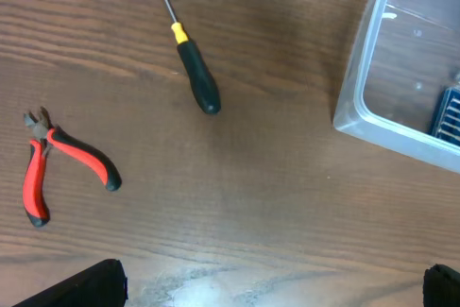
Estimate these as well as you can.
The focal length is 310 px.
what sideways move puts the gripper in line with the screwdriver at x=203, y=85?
7.2 centimeters left
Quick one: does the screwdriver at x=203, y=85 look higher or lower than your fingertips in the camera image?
higher
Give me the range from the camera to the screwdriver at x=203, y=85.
30.6 centimeters
